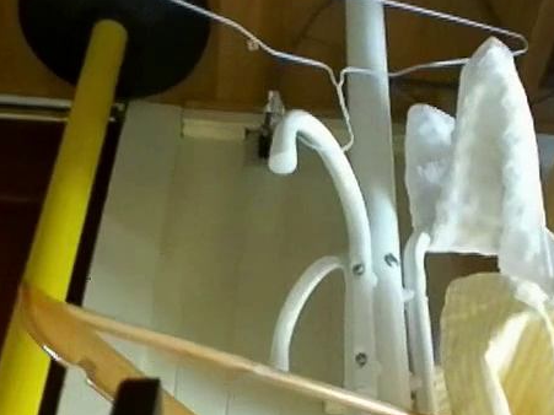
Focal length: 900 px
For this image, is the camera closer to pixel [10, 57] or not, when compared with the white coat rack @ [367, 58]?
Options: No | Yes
No
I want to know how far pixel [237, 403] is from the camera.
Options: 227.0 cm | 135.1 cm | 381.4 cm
135.1 cm
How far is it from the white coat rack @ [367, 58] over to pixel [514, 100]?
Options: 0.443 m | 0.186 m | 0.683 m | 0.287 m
0.186 m
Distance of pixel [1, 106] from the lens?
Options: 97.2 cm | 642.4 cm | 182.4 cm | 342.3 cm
182.4 cm
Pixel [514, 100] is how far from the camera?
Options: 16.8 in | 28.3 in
28.3 in
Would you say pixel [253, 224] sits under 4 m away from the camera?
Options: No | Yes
Yes
